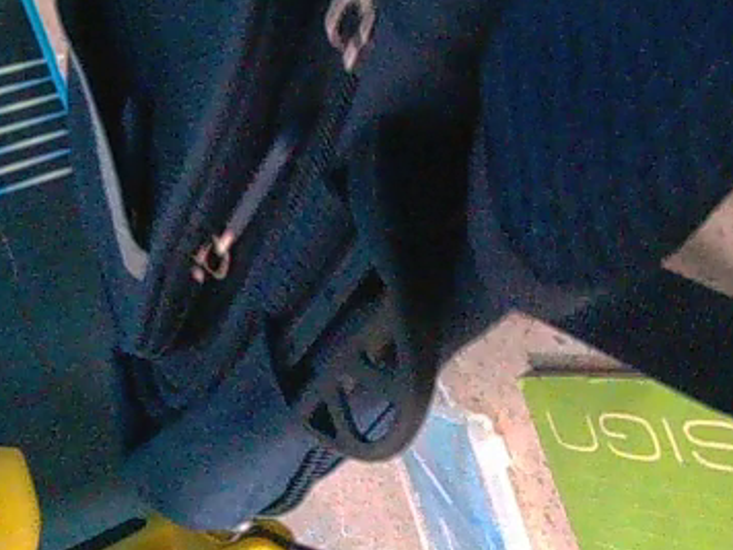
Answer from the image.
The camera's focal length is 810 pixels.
The fingertips would draw even with the green notebook after a forward move of 83 millimetres.
To center the green notebook on the tool axis, the gripper moves 69 millimetres to the right and 91 millimetres down.
